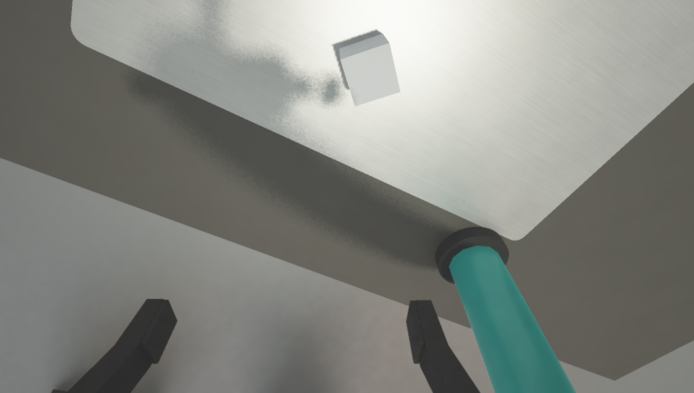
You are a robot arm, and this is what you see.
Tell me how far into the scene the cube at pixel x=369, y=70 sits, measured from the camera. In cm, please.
26.7 centimetres
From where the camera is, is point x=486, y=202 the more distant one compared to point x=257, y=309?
no
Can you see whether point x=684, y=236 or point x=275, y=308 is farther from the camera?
point x=275, y=308
